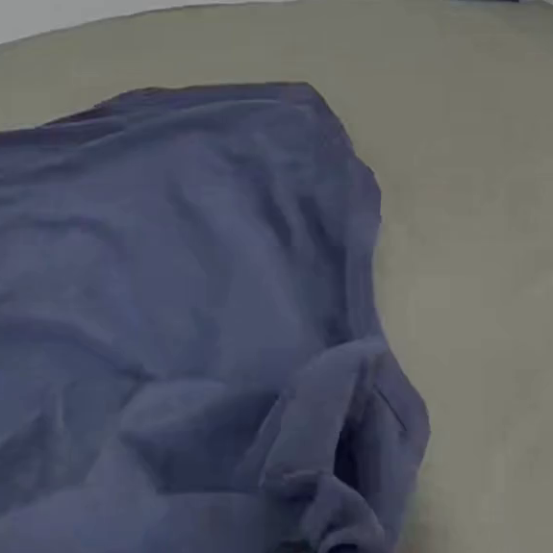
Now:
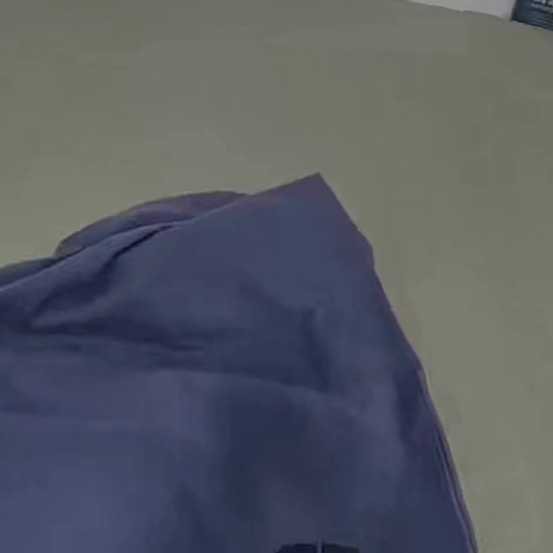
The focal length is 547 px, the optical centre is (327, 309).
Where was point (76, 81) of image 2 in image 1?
[84, 88]
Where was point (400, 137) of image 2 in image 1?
[320, 81]
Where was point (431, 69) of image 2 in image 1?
[353, 40]
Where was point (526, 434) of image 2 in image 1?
[394, 213]
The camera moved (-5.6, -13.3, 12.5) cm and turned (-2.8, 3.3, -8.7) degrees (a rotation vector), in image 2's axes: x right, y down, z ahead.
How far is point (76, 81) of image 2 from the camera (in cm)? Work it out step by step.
Match in image 1: (84, 88)
Lens distortion: too large to triangulate
Depth by eye ≈ 42.3 cm
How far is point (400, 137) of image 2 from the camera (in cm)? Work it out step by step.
Match in image 1: (320, 81)
Lens distortion: too large to triangulate
Depth by eye ≈ 40.9 cm
